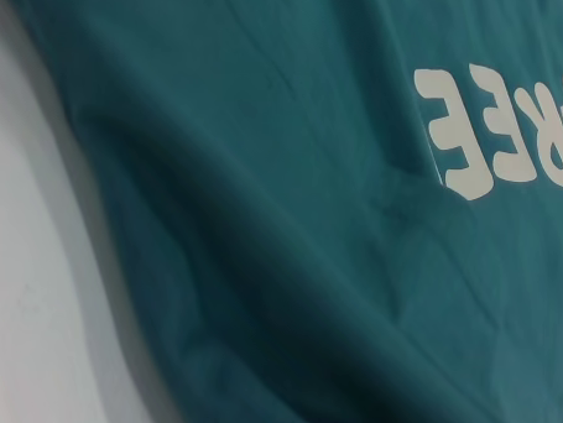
> 9 cm — is the point at <163, 290> closer than that to the camera?
1: Yes
2: No
2: No
> Need to know how much deeper the point at <528, 260> is than the point at <63, 243>.
1: 12.4 cm
2: 5.7 cm
1: 12.4 cm
> How far away from the viewer does the point at <14, 235> sit?
1: 16.5 cm
2: 25.1 cm
3: 38.0 cm
1: 16.5 cm
> What's the as-the-crow-flies distance from the point at <16, 422> to the point at <63, 243>?
1: 8.2 cm
2: 4.0 cm
3: 17.0 cm
2: 4.0 cm
> I'd like the distance from the camera to the point at <484, 422>.
1: 27.6 cm
2: 19.4 cm
3: 13.6 cm
2: 19.4 cm
> Any idea how far the point at <168, 339> is from the point at <163, 290>, in centimetres?
1.1 cm.
